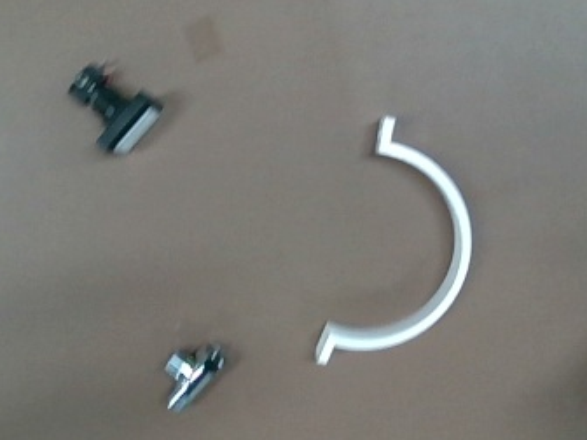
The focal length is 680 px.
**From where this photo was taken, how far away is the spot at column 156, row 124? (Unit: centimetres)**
52.0 cm

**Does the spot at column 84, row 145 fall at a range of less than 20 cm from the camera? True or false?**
false

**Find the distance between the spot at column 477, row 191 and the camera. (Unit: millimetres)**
530 mm

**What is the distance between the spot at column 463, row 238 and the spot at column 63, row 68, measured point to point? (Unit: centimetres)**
32.9 cm

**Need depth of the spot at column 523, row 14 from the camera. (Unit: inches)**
20.2 in

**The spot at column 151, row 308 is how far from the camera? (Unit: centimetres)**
53.8 cm

